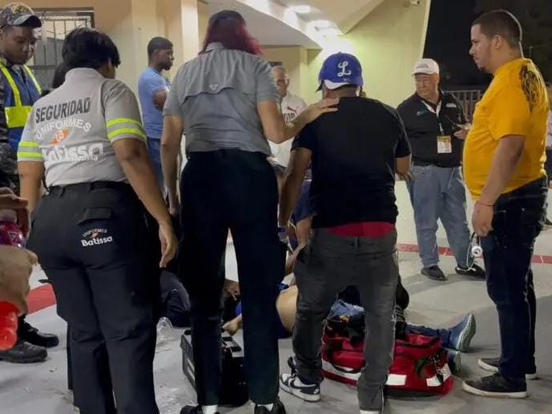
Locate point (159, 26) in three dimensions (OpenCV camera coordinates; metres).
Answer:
(-1.24, -1.93, 6.36)

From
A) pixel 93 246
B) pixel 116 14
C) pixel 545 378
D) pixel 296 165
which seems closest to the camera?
pixel 93 246

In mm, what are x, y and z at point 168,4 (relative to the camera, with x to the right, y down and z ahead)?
(-1155, -2168, 6365)

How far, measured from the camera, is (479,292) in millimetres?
4179

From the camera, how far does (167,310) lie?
11.8 feet

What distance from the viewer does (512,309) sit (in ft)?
8.39

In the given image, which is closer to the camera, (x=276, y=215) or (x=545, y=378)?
(x=276, y=215)

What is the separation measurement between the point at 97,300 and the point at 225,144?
706 millimetres

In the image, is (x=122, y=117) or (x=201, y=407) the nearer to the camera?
(x=122, y=117)

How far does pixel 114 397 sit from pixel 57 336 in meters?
1.39

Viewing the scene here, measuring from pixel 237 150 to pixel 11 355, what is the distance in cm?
185

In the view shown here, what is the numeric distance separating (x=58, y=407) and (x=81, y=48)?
1.57 m

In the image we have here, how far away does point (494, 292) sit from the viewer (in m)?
2.59

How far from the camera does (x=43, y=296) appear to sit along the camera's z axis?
13.9 ft

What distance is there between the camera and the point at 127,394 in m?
2.07

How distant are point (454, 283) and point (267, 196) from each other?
2695 mm

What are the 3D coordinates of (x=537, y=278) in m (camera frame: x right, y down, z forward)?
(2.00, 0.55, 4.52)

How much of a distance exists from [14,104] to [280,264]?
1.70 m

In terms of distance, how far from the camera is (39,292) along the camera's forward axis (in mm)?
4329

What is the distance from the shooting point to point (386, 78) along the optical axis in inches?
522

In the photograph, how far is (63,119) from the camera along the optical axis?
203 centimetres

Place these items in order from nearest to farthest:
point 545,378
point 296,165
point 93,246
point 93,246 < point 296,165 < point 545,378
